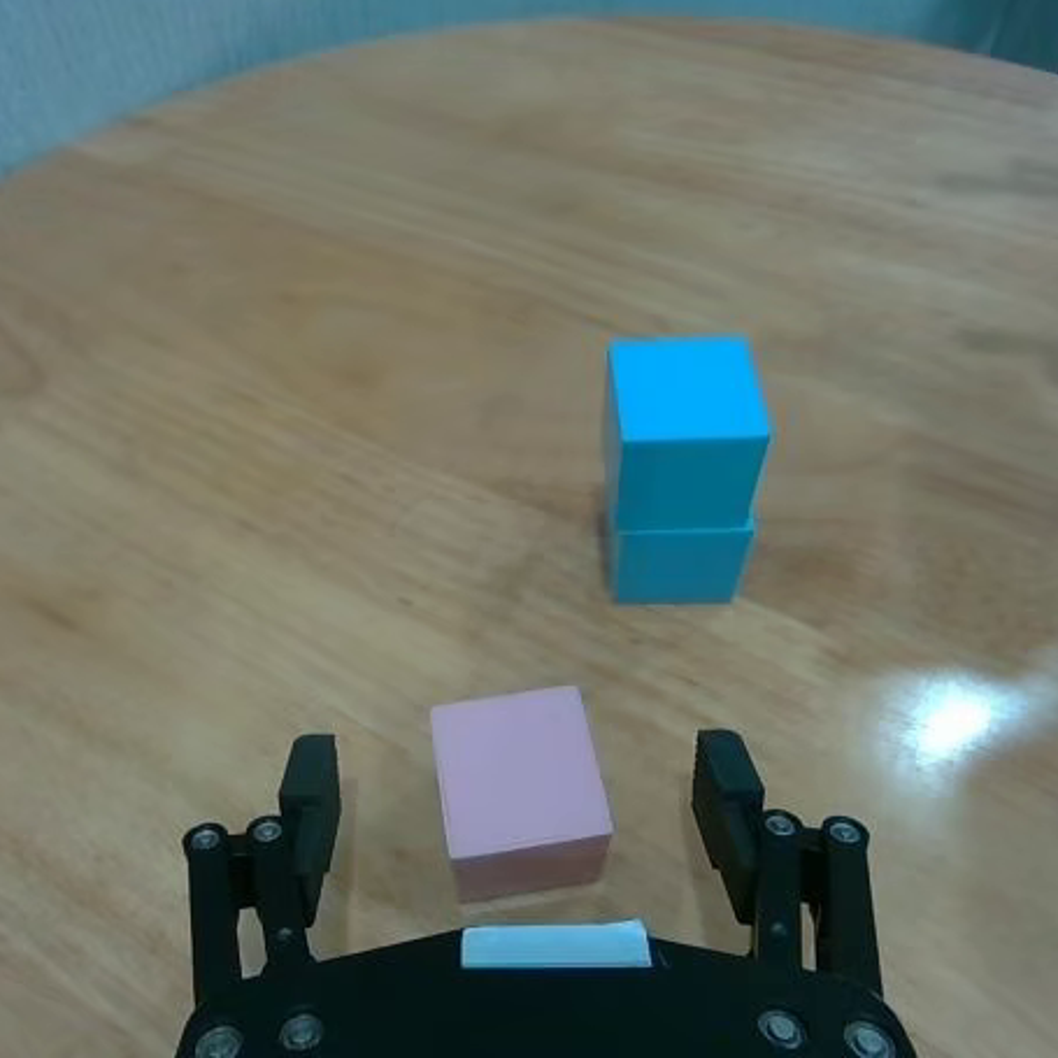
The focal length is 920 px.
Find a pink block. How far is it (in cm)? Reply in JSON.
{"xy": [517, 791], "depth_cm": 16.7}
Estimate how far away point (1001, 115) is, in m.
0.350
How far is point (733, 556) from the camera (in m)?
0.209
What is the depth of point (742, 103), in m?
0.365
